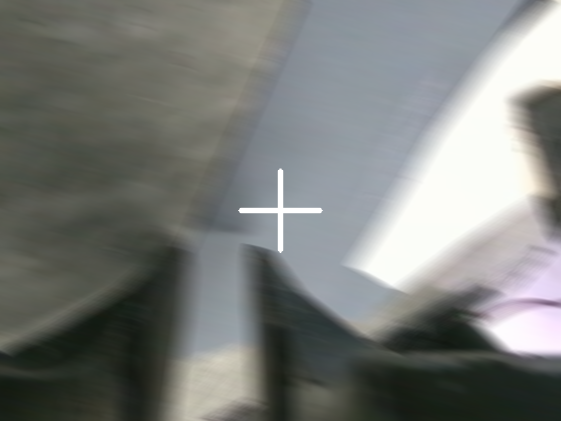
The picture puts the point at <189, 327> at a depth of 18.1 cm.
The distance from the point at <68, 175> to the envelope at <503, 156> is 16.1 cm.
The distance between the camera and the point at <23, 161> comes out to 9.3 cm.
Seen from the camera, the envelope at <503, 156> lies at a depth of 19.9 cm.
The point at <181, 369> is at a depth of 20.7 cm.
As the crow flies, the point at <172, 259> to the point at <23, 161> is 4.7 cm.
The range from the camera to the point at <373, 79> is 15.2 cm.
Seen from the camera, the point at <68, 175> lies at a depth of 10.2 cm.
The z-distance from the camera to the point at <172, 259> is 12.8 cm.
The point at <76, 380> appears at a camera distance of 5.4 cm.
